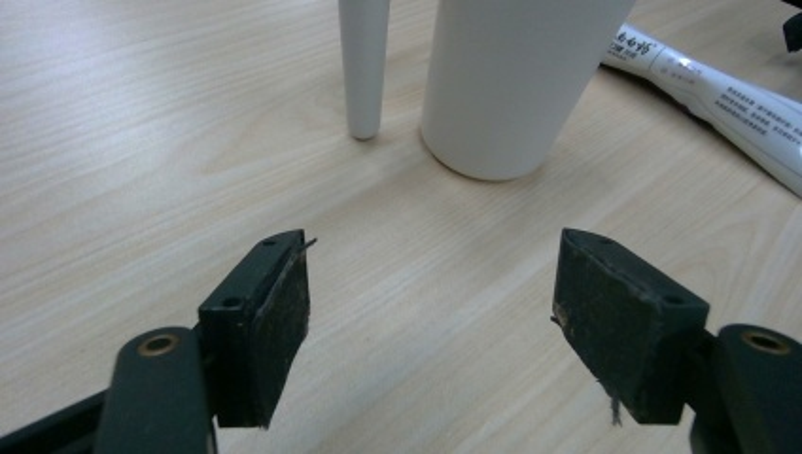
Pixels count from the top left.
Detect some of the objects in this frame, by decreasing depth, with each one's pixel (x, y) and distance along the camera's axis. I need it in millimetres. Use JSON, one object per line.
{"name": "white tube", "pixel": [767, 125], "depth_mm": 226}
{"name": "white tube", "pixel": [364, 23], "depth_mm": 163}
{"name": "white cup", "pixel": [505, 76], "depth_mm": 161}
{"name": "black plastic part", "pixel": [632, 326], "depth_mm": 86}
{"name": "black plastic part", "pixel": [252, 328], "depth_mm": 81}
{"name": "black plastic part", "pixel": [757, 369], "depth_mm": 68}
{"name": "black plastic part", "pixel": [156, 400], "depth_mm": 65}

